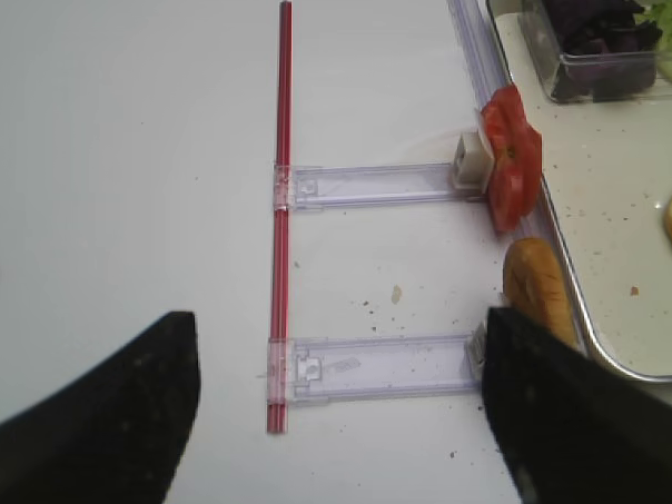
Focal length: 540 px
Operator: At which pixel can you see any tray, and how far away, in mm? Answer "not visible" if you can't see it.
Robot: (605, 269), 362 mm
